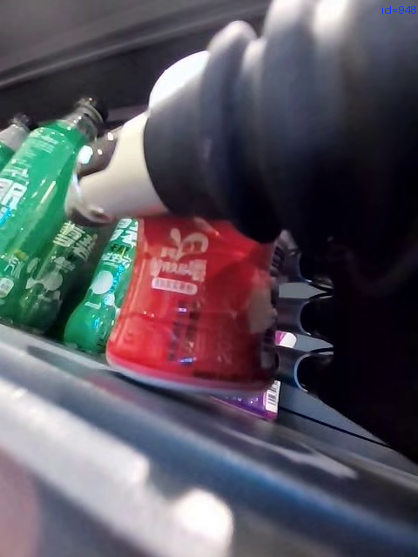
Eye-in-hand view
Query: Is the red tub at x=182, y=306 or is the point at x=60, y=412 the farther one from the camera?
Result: the red tub at x=182, y=306
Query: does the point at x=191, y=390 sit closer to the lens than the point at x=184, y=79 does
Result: no
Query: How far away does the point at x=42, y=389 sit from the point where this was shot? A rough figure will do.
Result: 72 millimetres
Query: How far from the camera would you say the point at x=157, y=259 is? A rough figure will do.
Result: 93 millimetres
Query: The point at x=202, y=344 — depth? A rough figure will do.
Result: 91 millimetres
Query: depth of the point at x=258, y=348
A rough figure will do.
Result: 98 millimetres
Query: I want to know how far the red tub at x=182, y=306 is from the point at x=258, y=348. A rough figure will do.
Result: 34 millimetres
